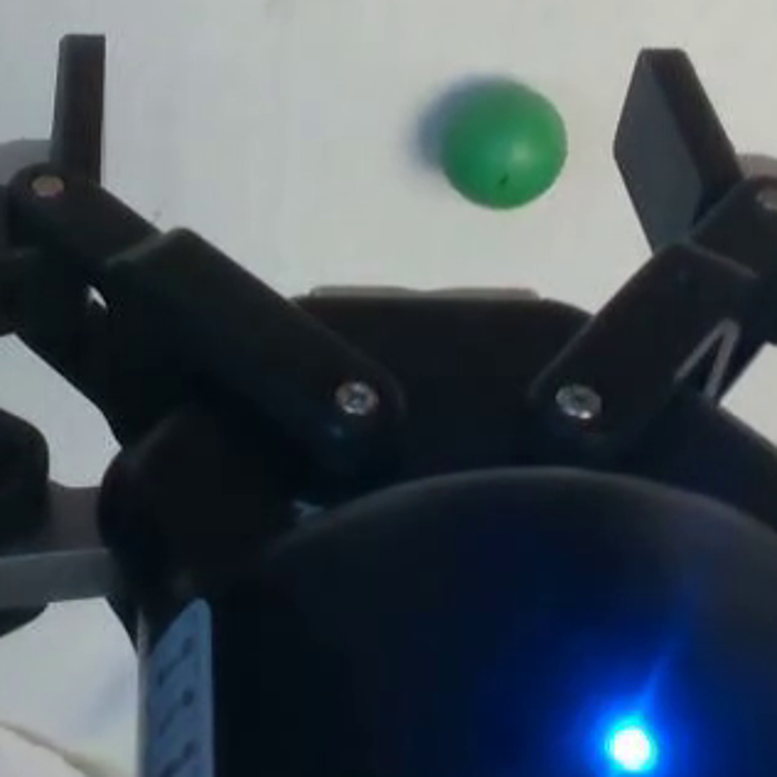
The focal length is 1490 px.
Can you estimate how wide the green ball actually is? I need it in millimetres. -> 42 millimeters
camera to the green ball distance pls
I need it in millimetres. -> 507 millimeters
